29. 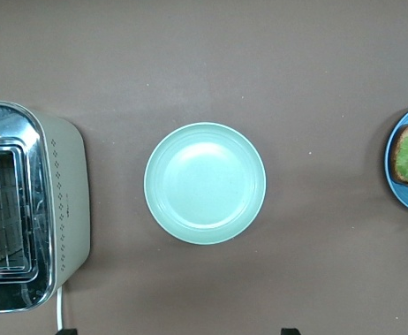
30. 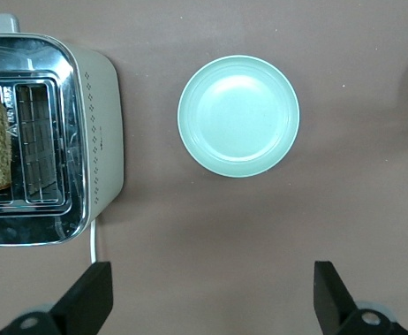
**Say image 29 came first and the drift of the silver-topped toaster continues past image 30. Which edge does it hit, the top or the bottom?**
the top

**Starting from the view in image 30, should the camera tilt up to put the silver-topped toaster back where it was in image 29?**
yes

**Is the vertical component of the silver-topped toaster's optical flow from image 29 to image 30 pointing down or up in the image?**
up

